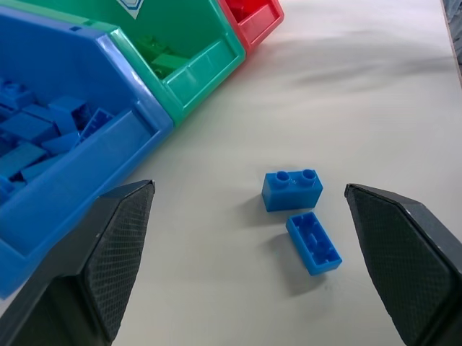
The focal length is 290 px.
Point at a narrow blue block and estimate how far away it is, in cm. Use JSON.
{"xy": [318, 254], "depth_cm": 15.5}
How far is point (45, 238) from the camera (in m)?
0.13
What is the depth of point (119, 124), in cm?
16.9
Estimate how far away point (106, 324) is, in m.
0.06
